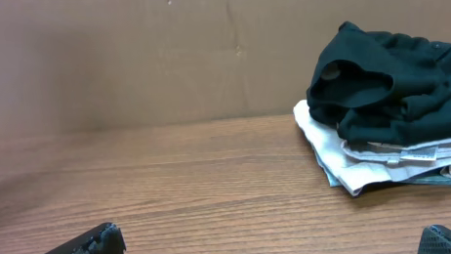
> Sideways move to line up with the black fabric near 406,91, please. (in centimeters) Return JSON. Positive means right.
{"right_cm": 14.5}
> What's the range from the camera to the black fabric near 406,91? (in centimeters) Return JSON.
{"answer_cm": 34.0}
